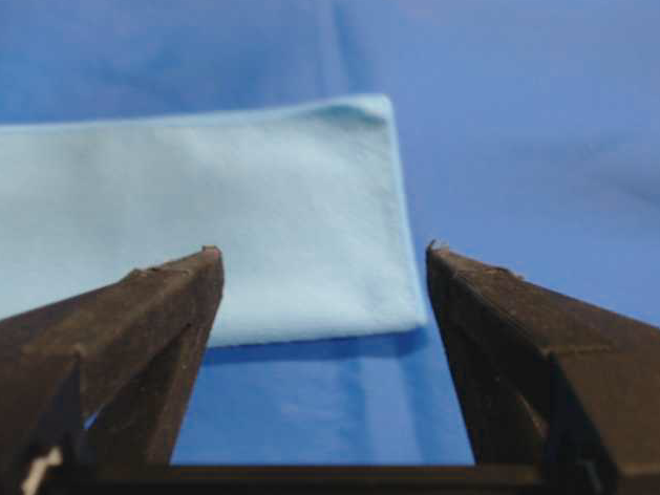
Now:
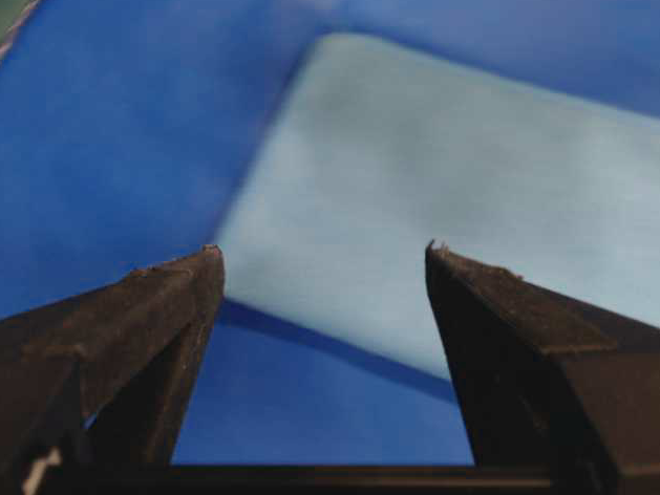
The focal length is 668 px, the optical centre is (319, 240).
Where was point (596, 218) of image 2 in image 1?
[100, 208]
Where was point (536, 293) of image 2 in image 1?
on the gripper
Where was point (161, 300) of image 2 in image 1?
on the gripper
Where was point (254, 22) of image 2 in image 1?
out of view
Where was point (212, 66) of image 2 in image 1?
out of view
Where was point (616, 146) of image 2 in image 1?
[112, 153]
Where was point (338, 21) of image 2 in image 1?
out of view
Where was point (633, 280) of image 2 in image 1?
[127, 242]
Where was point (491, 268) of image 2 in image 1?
on the gripper
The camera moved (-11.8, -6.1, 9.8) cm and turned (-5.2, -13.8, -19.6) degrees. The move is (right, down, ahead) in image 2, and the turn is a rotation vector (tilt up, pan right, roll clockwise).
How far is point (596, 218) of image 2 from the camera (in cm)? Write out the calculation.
Same point in image 1: (100, 208)
Lens distortion: small
With the camera's turn undone = (100, 208) rotated by (5.2, 13.8, 19.6) degrees = (296, 108)
Parallax in x = 296 - 596 = -300 px
Pixels from centre = 296 - 319 = -23 px
Depth = (focal length × move right - pixels from centre × move ahead) / parallax = (668 × (-11.8) - (-23) × 9.8) / (-300) = (-7882.4 - (-225.4)) / (-300) = -7657 / (-300) = 25.5 cm
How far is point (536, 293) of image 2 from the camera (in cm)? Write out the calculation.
Same point in image 1: it moves with the camera, so can't triangulate
Depth by eye ≈ 12.2 cm
